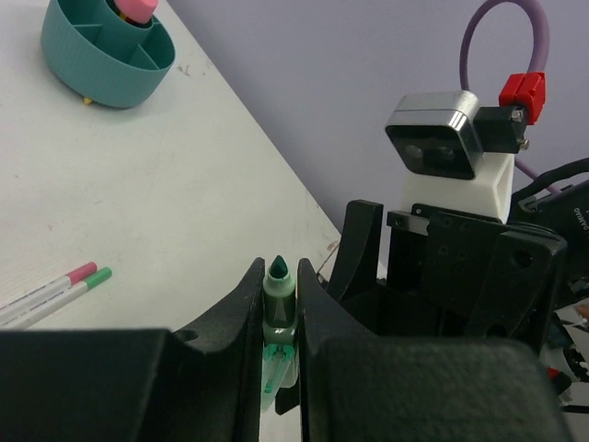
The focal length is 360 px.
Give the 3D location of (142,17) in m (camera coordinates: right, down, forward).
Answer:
(-0.195, -0.254, 0.439)

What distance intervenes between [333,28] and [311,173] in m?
0.285

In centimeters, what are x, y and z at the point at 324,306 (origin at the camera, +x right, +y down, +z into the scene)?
(0.6, 2.2, 9.4)

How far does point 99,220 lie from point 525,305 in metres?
0.427

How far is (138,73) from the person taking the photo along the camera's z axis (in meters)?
0.448

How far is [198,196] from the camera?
1.774 feet

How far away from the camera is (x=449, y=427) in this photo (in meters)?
0.029

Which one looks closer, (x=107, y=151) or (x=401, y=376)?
(x=401, y=376)

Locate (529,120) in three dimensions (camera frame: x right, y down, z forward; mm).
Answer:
(106, -48, 164)

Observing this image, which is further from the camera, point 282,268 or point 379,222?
point 379,222

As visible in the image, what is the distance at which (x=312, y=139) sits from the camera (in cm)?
75.4

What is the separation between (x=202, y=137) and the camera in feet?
1.999

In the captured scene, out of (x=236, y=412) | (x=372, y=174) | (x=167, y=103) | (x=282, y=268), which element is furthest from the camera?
(x=372, y=174)

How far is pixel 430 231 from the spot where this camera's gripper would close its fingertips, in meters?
0.088

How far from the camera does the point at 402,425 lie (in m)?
0.030

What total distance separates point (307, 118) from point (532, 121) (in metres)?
0.608

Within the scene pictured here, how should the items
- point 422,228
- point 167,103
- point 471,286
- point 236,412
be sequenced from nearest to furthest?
point 236,412, point 471,286, point 422,228, point 167,103

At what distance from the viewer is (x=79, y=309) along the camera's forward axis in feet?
1.180

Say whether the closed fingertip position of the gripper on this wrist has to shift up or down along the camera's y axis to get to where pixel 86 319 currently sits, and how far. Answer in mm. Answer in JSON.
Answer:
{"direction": "down", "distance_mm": 72}

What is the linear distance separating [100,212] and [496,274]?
421 mm

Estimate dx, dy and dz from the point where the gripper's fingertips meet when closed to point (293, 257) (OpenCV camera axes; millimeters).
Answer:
(-4, 34, 479)

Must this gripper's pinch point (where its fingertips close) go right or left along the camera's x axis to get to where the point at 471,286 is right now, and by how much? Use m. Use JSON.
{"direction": "right", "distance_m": 0.089}

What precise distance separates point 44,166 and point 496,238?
454mm

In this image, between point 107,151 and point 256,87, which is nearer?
point 107,151

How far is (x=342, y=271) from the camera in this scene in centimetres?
20.1

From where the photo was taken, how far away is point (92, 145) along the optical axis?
17.93 inches

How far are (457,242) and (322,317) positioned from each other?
115mm
